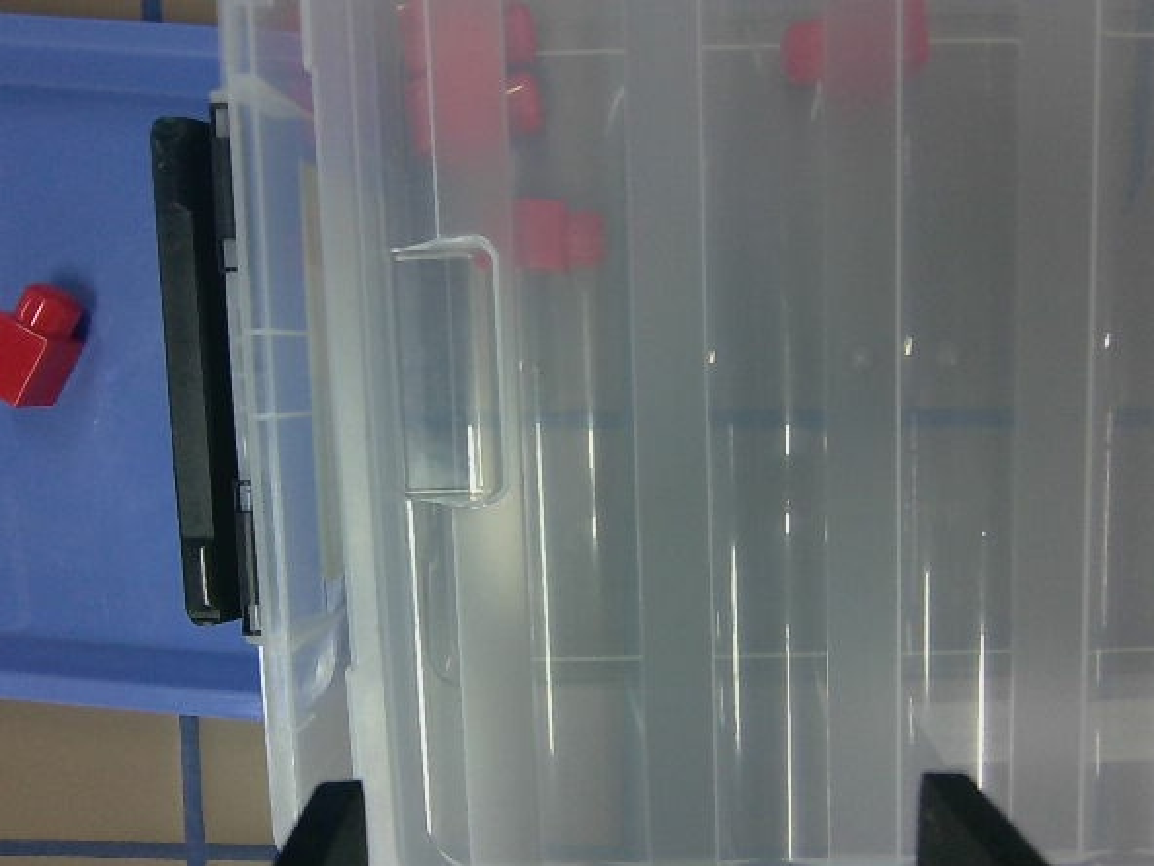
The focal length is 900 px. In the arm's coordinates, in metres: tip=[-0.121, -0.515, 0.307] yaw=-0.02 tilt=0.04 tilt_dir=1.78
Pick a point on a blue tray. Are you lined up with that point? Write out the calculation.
Blue tray: at (61, 603)
Going straight down, the gripper lands at: (601, 537)
Error right in the image ≈ -0.287 m
Error up in the image ≈ -0.031 m
Image right, in the arm's axes = (cos(yaw), sin(yaw)) = (cos(-0.02), sin(-0.02)) = (1.000, -0.020)
Image up, in the arm's axes = (-sin(yaw), cos(yaw)) = (0.020, 1.000)
Move = error right * image right + error up * image up = -0.287 * (1.000, -0.020) + (-0.031) * (0.020, 1.000) = (-0.288, -0.025) m
Goal = tip + move = (-0.121, -0.515) + (-0.288, -0.025) = (-0.409, -0.540) m
Length of the move = sqrt((-0.288)^2 + (-0.025)^2) = 0.289 m
Lined up (within 0.02 m)? 0.289 >= 0.02, so no
